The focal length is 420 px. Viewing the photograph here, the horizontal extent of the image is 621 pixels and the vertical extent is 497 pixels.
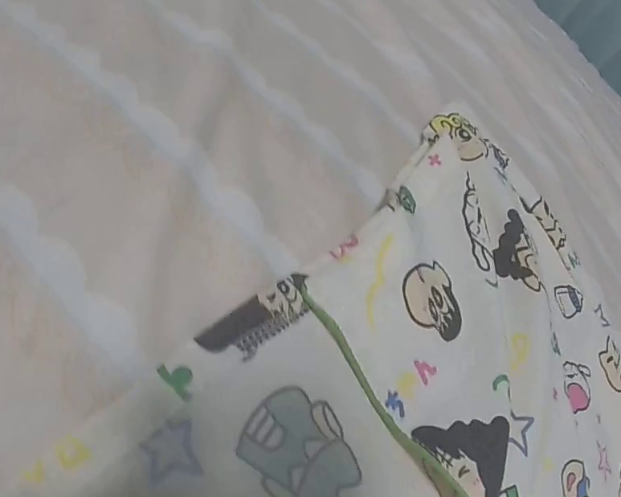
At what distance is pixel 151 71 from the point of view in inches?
7.78

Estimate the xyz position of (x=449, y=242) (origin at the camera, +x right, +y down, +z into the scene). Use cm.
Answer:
(7.4, -0.4, 23.2)

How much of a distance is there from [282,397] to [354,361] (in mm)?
37

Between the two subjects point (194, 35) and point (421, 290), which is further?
point (194, 35)

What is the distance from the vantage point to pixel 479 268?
236 mm

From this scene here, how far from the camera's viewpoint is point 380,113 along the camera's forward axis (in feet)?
0.89

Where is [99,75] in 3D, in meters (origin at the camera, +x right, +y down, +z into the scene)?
(-0.096, -0.088, 0.181)

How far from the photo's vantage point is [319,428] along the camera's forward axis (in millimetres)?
149

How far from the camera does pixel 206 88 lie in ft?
0.68

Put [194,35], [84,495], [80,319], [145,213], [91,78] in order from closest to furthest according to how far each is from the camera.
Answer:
[84,495]
[80,319]
[145,213]
[91,78]
[194,35]

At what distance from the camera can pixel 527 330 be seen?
0.772 ft

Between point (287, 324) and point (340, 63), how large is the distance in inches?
7.77

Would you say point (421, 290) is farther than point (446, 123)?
No

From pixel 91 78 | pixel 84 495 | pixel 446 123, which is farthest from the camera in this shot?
pixel 446 123

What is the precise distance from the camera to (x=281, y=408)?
145 mm

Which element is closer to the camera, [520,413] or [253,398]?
[253,398]

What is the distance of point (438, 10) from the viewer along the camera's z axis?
0.46m

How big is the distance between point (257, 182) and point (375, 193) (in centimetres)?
6.8

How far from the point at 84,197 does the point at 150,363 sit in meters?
0.07

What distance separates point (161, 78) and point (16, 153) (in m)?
0.09

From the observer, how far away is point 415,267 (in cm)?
20.1

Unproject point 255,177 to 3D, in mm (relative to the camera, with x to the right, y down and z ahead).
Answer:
(-24, -33, 193)

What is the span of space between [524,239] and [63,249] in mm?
263
